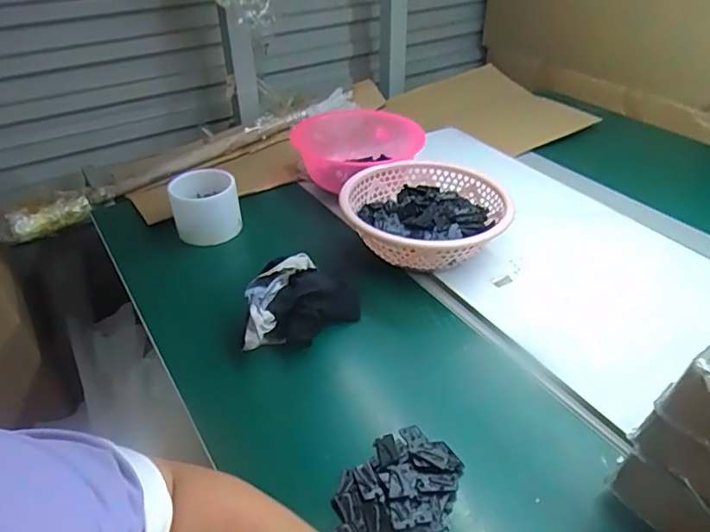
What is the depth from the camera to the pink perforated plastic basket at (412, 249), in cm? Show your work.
Opposite edges: (340, 208), (514, 209)
True size across the view ≈ 22.1 cm
Size in the image = √((514 − 340)² + (209 − 208)²) = 174 px
Focal length ≈ 540 px
Distance = focal length × true size / size in the image = 540 × 22.1 / 174 = 68.6 cm
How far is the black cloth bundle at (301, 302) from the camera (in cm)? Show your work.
Opposite edges: (247, 301), (359, 301)
True size across the view ≈ 12.4 cm
Size in the image = 359 − 247 = 112 px
Distance = focal length × true size / size in the image = 540 × 12.4 / 112 = 59.8 cm
